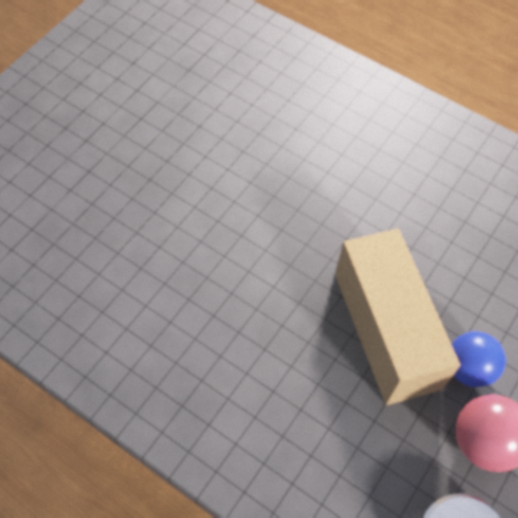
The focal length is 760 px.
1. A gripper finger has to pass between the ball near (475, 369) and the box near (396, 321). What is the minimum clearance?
Around 0.9 cm.
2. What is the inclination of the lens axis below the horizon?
Around 61 deg.
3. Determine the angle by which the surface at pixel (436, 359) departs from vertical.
Around 90 deg.
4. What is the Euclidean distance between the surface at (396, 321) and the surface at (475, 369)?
Around 9.2 cm.
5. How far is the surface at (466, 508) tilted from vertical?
Around 90 deg.
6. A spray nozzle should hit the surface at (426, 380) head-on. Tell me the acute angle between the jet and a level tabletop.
Around 1 deg.
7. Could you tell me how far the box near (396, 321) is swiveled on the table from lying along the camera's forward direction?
Around 21 deg.
